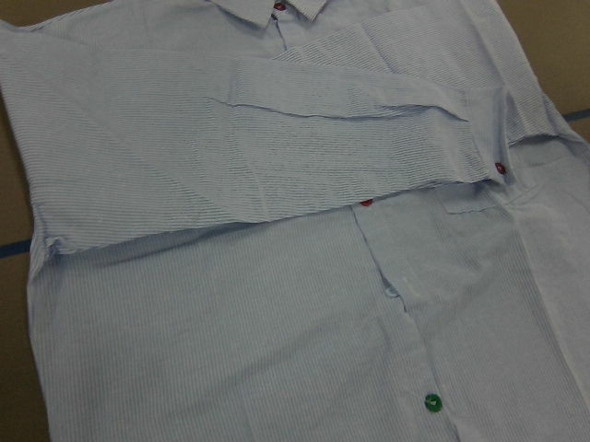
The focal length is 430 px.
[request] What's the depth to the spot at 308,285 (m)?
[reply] roughly 0.334 m
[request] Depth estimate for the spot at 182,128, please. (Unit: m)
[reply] roughly 0.371 m
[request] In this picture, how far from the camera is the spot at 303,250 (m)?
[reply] roughly 0.345 m
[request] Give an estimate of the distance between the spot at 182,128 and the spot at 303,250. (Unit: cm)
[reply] roughly 15.0 cm
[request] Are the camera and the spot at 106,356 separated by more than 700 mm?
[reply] nope
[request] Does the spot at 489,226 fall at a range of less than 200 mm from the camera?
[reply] nope
